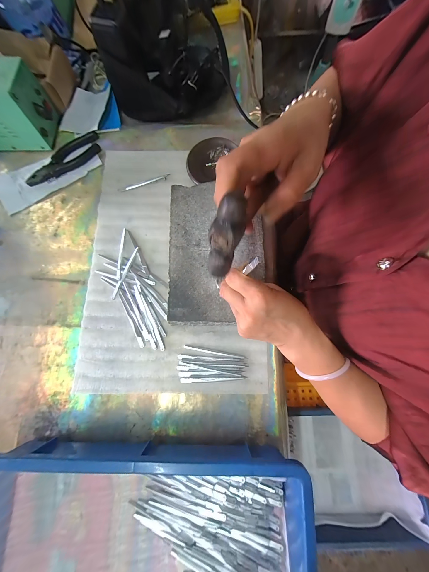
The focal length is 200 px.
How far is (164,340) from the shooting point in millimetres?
343

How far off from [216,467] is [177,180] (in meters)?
0.469

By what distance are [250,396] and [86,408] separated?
10.59 inches

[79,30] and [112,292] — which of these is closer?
[112,292]

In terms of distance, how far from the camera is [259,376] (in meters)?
0.331

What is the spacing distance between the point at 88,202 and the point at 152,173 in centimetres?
14.0

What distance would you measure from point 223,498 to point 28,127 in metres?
0.706

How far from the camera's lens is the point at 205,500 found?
0.912 feet

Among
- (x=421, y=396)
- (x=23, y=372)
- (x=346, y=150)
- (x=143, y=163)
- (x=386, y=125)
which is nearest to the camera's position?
(x=421, y=396)

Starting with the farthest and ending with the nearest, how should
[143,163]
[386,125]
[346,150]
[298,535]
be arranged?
[143,163], [298,535], [346,150], [386,125]

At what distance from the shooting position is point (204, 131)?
43.0 centimetres

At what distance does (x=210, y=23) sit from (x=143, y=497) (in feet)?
3.161

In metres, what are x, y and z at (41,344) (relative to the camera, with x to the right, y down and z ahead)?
(-0.302, 0.101, 0.347)

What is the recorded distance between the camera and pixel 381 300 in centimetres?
19.9

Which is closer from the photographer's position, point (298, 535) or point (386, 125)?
point (386, 125)

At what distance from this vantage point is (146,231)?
383 millimetres

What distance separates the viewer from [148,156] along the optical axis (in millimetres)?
409

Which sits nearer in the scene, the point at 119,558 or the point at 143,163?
the point at 119,558

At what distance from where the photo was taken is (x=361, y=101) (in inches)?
8.44

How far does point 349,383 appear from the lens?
9.84 inches

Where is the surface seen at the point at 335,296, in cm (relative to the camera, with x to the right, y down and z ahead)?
(14.4, 1.2, 23.6)

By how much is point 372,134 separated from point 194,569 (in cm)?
58.8

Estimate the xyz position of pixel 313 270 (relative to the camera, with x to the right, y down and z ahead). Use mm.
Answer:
(138, -21, 278)
